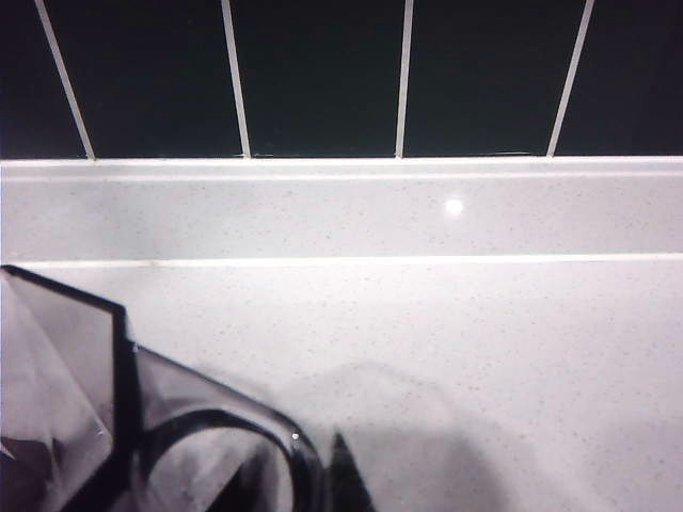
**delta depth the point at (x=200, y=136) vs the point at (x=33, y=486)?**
7.1 centimeters

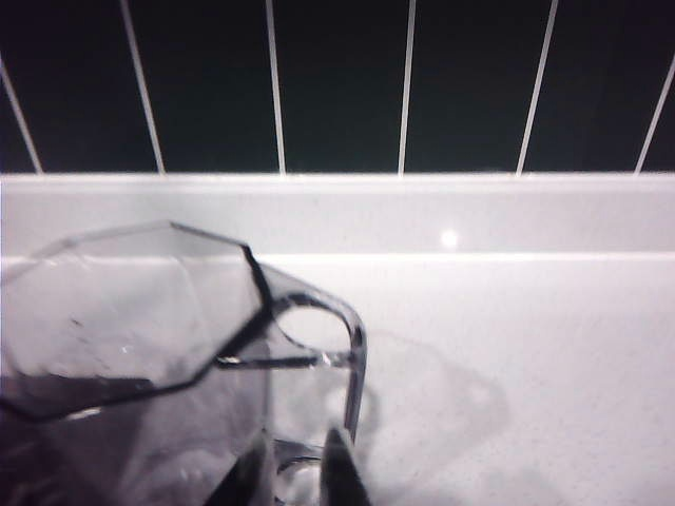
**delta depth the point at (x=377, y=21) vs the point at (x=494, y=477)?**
6.3 centimeters

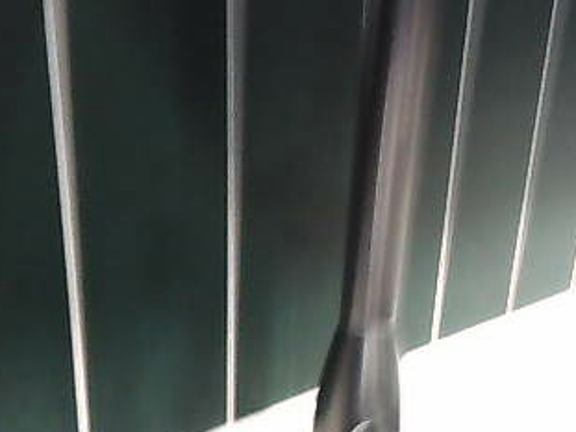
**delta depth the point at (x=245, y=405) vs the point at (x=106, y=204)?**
8.1 centimeters

